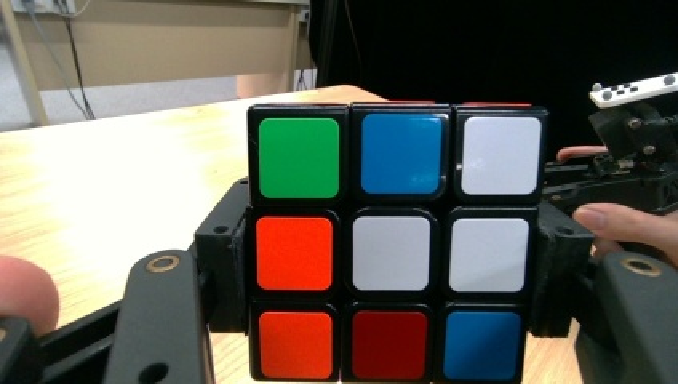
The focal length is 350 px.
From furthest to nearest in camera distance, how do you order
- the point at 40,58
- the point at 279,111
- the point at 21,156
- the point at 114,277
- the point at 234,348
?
the point at 40,58 → the point at 21,156 → the point at 114,277 → the point at 234,348 → the point at 279,111

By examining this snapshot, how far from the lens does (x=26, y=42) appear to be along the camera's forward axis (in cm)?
113.6

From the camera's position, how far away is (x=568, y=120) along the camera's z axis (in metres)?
1.011

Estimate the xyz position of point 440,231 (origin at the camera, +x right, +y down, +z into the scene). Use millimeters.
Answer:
(22, 8, 75)

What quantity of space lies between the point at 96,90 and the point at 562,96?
1.624m

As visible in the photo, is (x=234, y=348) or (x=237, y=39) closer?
(x=234, y=348)

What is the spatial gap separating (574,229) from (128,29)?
163.6cm

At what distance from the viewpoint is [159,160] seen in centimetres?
37.3

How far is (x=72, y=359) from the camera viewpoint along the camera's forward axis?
5.9cm

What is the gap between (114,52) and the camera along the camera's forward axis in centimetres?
131.5

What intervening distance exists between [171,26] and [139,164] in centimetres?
133.3

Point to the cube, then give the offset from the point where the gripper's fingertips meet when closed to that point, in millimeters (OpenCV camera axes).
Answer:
[397,240], offset (3, 3, -38)

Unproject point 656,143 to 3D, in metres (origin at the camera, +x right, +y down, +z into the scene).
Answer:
(0.208, -0.032, 0.225)

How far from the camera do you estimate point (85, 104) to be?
131.5 centimetres

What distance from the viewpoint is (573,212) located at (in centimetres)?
23.0

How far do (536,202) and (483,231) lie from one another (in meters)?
0.013

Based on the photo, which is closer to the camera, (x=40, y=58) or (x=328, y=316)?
(x=328, y=316)

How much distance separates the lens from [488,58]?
44.97 inches
